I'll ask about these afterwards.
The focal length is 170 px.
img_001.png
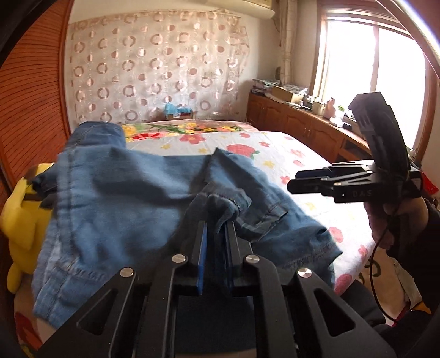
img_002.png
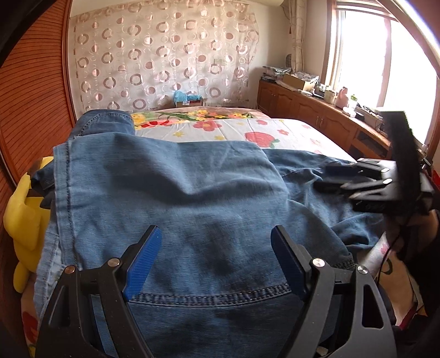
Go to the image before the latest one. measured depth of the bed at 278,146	0.47 m.
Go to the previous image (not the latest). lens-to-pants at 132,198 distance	0.19 m.
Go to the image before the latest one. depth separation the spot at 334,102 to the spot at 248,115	1.00 m.
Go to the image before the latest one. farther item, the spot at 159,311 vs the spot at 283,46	The spot at 283,46.
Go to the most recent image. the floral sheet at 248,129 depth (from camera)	0.40 m.
